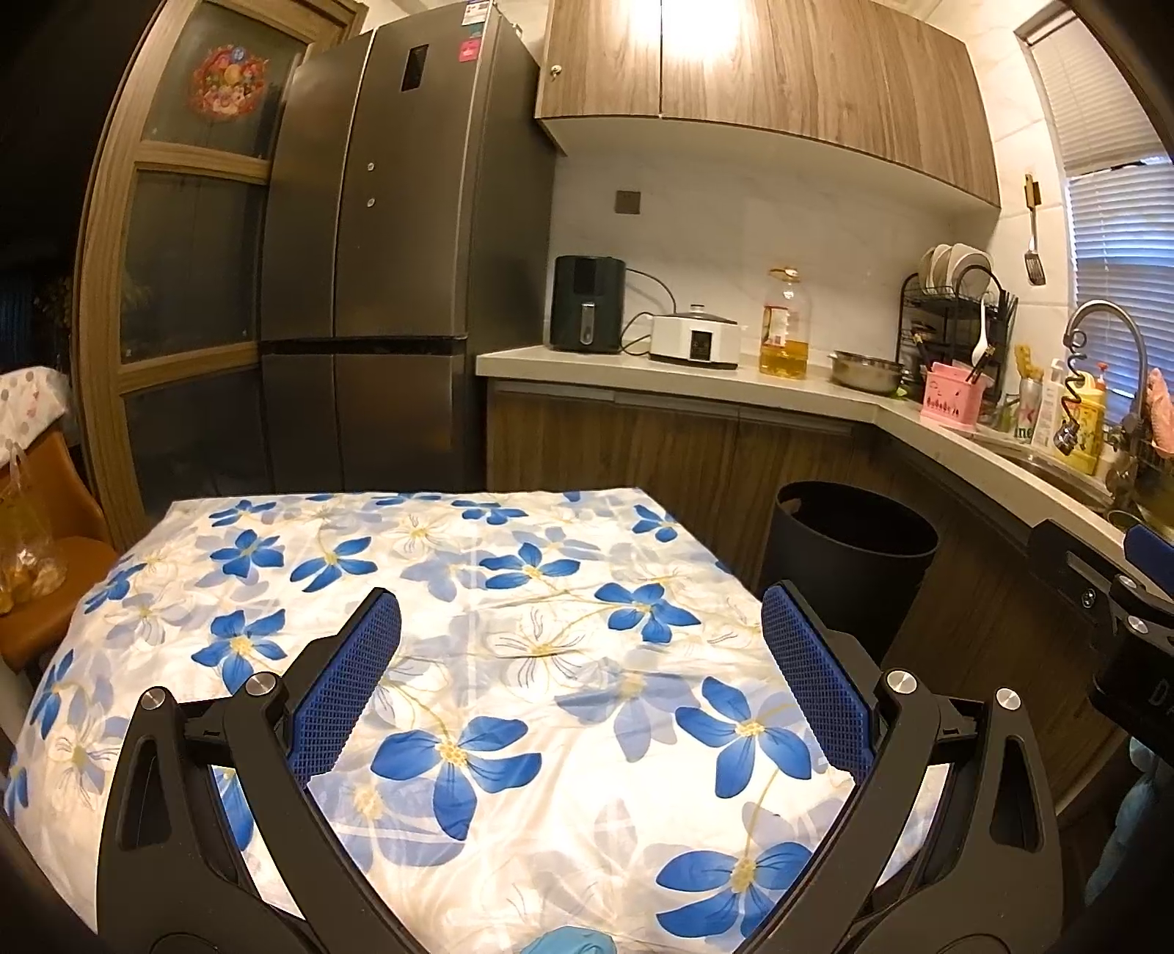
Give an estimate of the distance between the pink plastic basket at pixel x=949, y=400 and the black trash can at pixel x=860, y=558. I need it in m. 0.736m.
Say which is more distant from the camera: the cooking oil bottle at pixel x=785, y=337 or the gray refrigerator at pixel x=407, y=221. The cooking oil bottle.
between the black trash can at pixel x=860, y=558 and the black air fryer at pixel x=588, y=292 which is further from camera The black air fryer.
